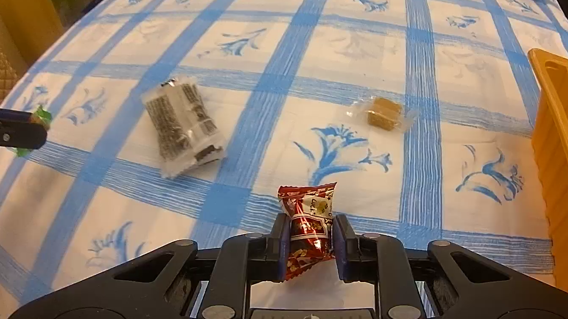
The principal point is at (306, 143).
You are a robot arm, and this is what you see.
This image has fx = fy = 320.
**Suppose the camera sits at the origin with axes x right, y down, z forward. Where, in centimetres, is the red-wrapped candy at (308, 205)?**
(-0.1, 2.7, 14.4)

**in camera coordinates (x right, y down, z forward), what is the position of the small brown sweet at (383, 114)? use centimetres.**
(5.2, -2.3, 22.1)

